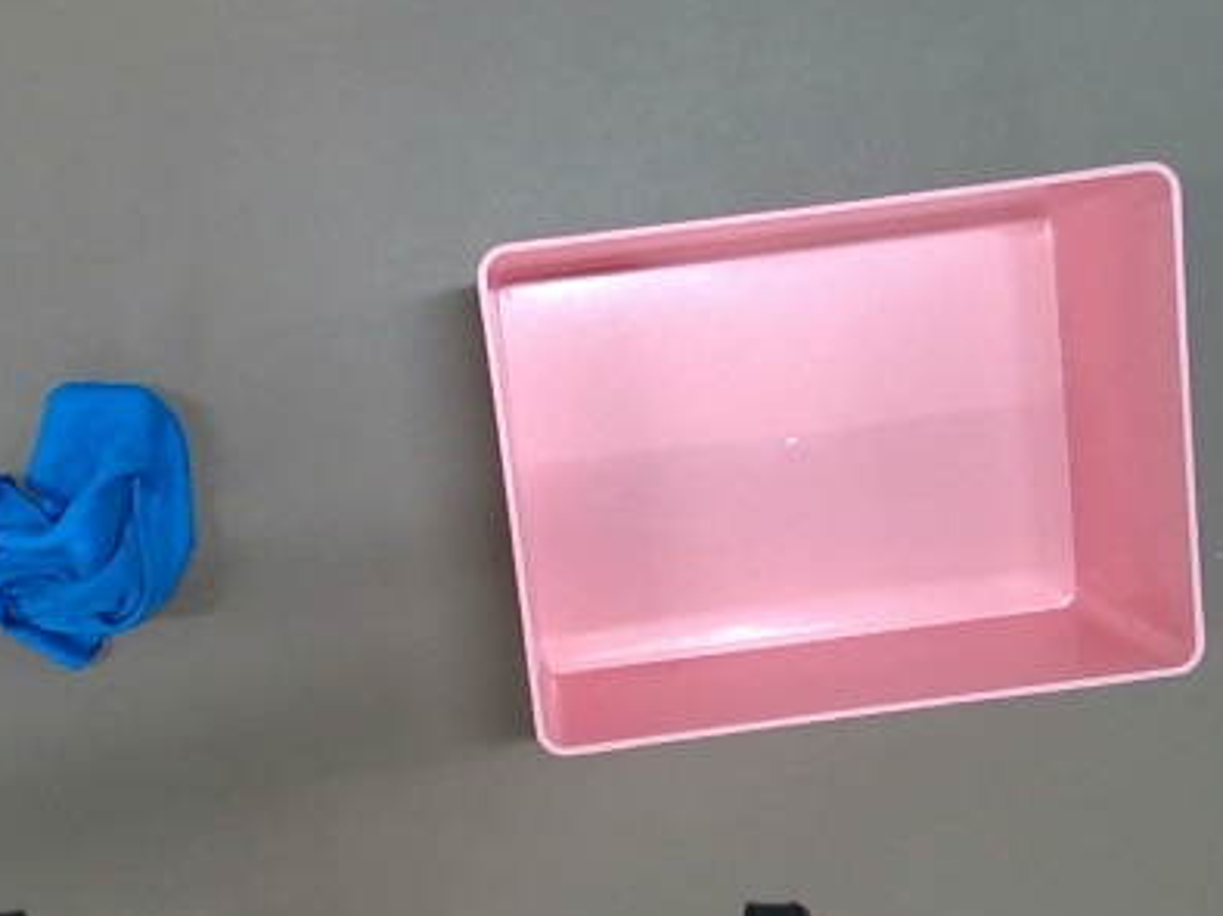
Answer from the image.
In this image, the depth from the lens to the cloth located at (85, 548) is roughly 604mm.
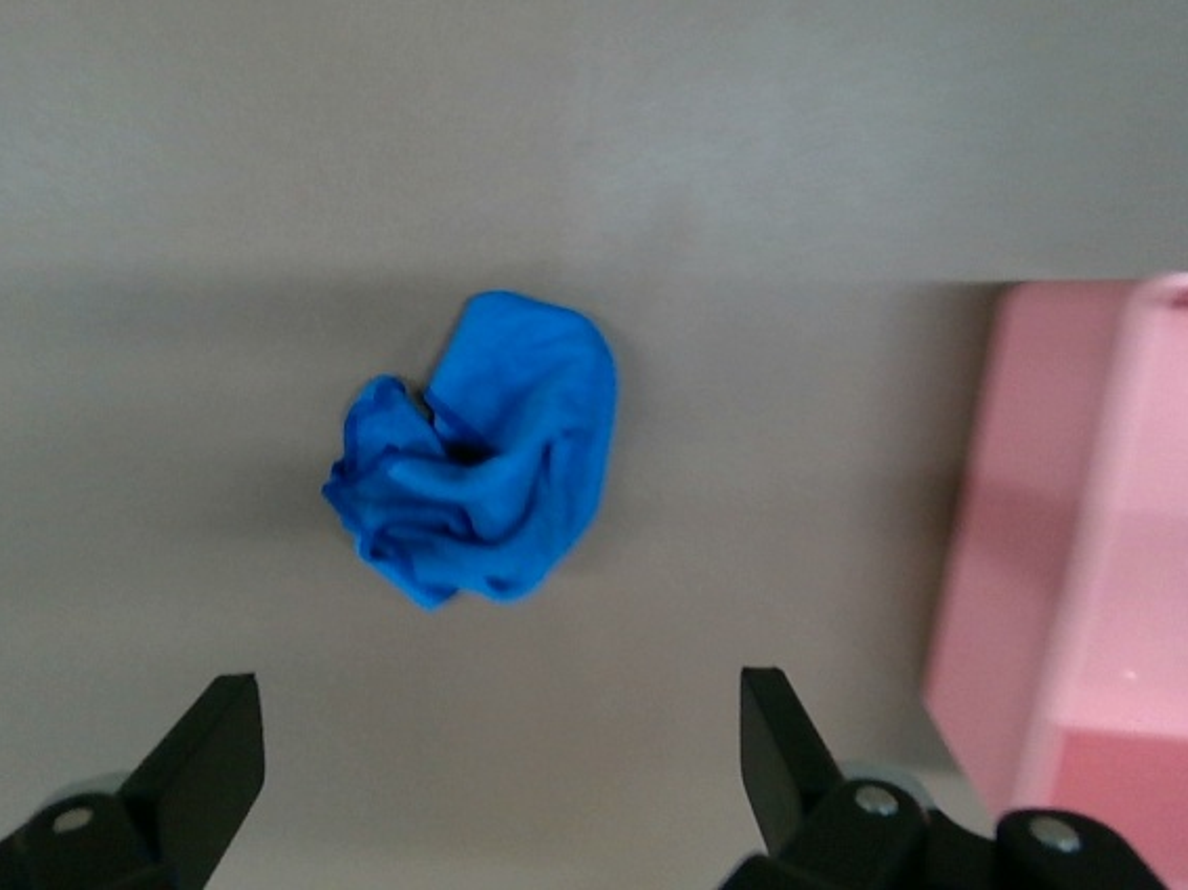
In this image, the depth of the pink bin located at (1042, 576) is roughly 315mm.
